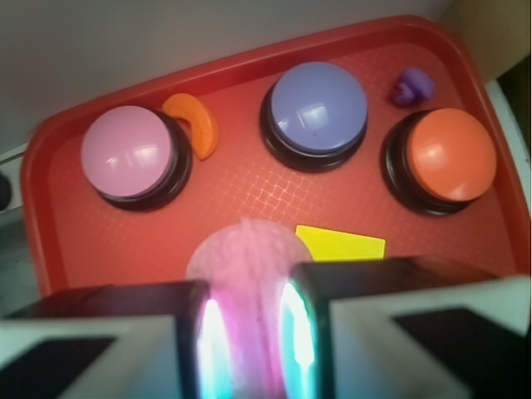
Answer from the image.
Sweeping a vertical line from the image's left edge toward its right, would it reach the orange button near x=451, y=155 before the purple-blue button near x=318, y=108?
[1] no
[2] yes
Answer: 1
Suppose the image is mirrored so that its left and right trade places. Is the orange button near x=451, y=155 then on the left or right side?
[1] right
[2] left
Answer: 2
